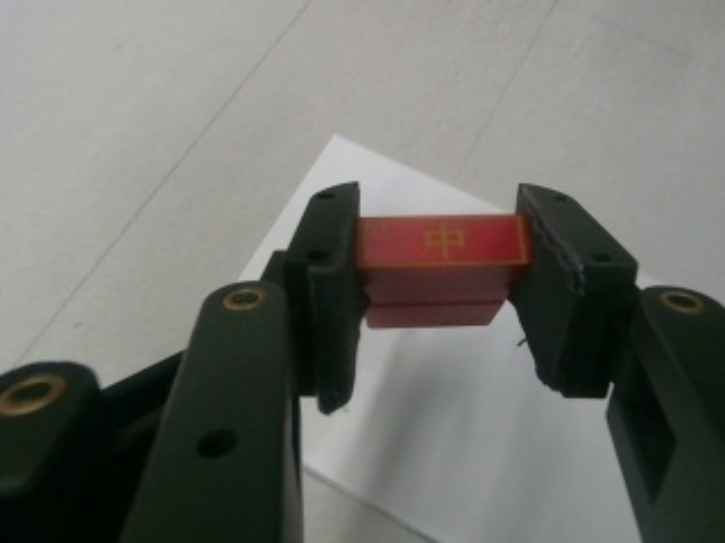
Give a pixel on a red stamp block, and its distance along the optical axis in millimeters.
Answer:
(440, 263), 98 millimeters

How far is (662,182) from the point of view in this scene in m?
0.17

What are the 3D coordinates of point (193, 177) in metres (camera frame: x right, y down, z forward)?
(-0.060, -0.034, 0.183)

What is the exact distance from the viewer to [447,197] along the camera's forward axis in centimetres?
17.5

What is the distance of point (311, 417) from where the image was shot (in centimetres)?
15.1

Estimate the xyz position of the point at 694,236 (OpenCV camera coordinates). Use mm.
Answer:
(119, -13, 166)

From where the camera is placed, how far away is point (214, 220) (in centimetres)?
17.6

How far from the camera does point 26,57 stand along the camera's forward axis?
20.6cm

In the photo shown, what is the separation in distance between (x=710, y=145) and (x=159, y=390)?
20.6cm

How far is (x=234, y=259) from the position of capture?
171 mm

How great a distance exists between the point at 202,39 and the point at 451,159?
114 millimetres

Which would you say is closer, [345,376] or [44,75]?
[345,376]

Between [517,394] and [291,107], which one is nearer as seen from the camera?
[517,394]

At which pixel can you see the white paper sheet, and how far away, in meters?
(456, 431), 0.147 meters

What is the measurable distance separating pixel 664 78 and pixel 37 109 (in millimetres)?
248

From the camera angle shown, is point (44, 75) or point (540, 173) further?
point (44, 75)

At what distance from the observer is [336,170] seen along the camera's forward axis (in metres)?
0.18

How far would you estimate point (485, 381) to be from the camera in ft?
0.50

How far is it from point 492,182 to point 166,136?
0.12 meters
